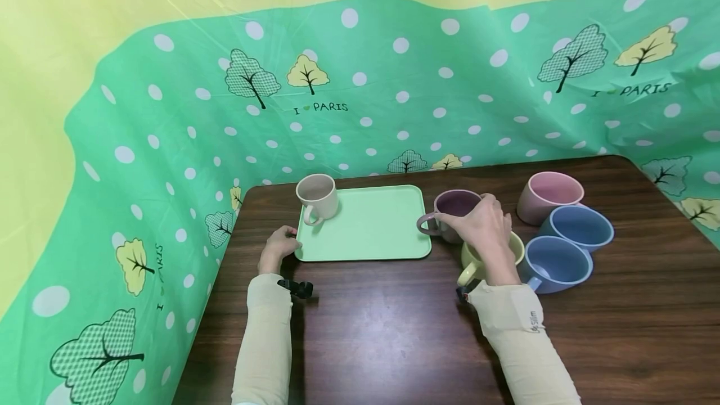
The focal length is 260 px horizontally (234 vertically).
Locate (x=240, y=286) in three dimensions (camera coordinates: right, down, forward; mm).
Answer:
(-236, 197, 558)

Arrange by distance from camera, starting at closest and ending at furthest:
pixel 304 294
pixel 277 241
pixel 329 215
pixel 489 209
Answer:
pixel 489 209, pixel 304 294, pixel 277 241, pixel 329 215

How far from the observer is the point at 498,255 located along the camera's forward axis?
37.5 cm

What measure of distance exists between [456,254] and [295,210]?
1.323 feet

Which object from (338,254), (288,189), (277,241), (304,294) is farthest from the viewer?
(288,189)

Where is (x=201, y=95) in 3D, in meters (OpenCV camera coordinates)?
(-0.295, -0.237, 0.517)

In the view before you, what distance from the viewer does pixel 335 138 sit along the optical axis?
2.034 feet

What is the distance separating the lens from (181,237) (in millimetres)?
468

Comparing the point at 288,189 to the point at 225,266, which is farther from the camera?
the point at 288,189

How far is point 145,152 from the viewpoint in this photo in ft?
1.40

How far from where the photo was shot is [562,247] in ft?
1.44

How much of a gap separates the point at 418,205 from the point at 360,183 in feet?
0.63

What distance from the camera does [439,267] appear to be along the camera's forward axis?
1.778 feet

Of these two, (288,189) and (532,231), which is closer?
(532,231)

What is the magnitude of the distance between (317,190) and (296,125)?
167mm

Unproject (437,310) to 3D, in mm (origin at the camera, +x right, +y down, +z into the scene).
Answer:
(162, 221, 489)

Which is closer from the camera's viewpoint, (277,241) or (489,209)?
(489,209)

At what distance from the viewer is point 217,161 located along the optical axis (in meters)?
0.62

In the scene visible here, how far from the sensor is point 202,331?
53.0 cm

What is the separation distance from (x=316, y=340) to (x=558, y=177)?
1.877 ft

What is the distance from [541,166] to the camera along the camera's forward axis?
676 mm

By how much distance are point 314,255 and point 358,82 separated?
0.41 meters

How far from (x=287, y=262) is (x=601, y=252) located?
64.3cm
